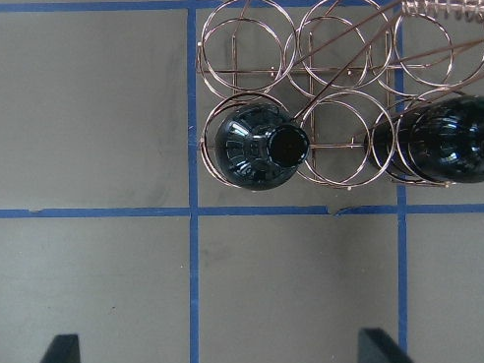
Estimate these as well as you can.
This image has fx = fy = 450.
The basket at (308, 74): left or right of the hand?
[A] right
[B] left
-> [A]
Measured only along the gripper's pointing direction, how far away from the fingertips is the basket at (308, 74)?
[A] 37 centimeters
[B] 65 centimeters
-> [A]
